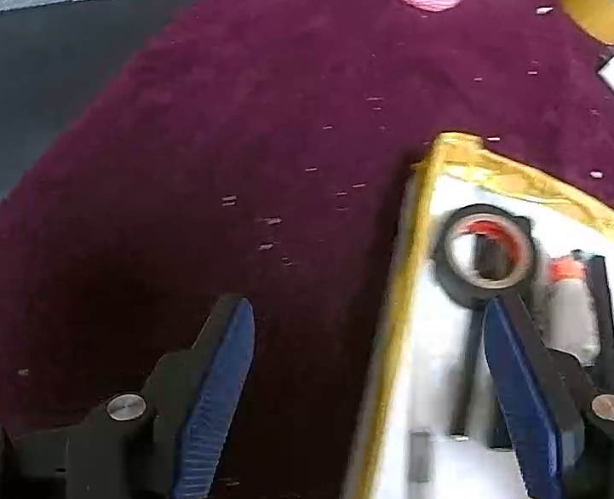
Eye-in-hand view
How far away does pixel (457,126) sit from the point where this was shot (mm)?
The depth is 347 millimeters.
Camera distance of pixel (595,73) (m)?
0.447 meters.
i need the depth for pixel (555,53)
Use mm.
Roughly 436 millimeters.
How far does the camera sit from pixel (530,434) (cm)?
Close to 8.5 centimeters.
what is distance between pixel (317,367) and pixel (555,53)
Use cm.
Close to 38.5 centimeters.
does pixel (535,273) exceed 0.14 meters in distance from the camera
Yes
